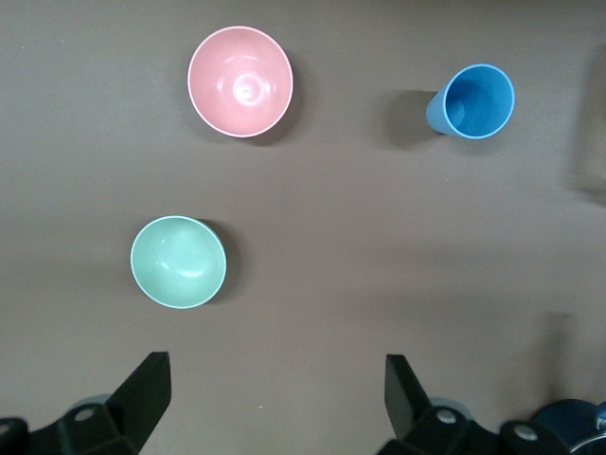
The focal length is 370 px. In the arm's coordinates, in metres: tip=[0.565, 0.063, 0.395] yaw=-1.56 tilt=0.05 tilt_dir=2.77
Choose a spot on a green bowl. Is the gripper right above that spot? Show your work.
Green bowl: at (177, 255)
Where the gripper would land: (300, 226)
Error right in the picture ≈ -0.189 m
Error up in the picture ≈ -0.042 m
Picture right, in the arm's axes = (cos(yaw), sin(yaw)) = (cos(-1.56), sin(-1.56)) = (0.011, -1.000)
Picture up, in the arm's axes = (-sin(yaw), cos(yaw)) = (1.000, 0.011)
Move = error right * picture right + error up * picture up = -0.189 * (0.011, -1.000) + (-0.042) * (1.000, 0.011) = (-0.044, 0.189) m
Target = tip + move = (0.565, 0.063) + (-0.044, 0.189) = (0.521, 0.252) m
Distance to move = sqrt((-0.044)^2 + 0.189^2) = 0.194 m
Lined up (within 0.02 m)? 0.194 >= 0.02, so no
